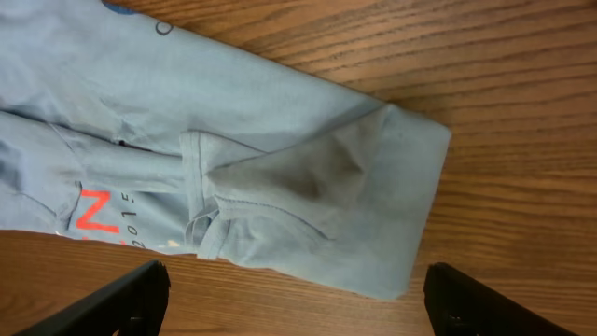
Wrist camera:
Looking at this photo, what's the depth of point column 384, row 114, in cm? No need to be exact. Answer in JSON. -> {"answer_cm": 20}
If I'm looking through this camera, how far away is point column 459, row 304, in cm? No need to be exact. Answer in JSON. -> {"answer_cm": 8}
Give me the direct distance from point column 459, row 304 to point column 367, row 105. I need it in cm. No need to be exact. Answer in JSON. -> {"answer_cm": 16}
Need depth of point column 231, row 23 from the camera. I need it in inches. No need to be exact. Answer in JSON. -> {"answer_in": 9}
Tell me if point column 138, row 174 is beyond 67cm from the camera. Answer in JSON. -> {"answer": false}
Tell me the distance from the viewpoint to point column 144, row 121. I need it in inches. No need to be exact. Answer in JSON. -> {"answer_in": 10}
